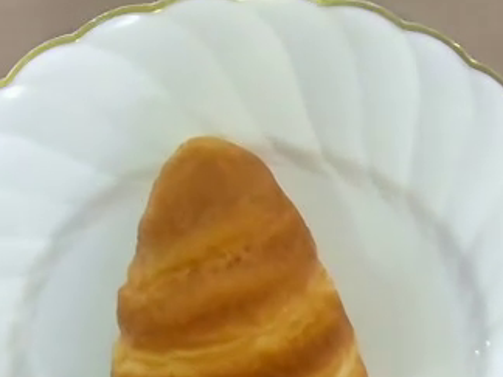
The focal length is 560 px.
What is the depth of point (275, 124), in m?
0.134
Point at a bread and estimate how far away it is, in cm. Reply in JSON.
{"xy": [241, 346], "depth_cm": 11.9}
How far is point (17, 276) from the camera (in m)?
0.148
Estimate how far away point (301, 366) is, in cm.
12.0
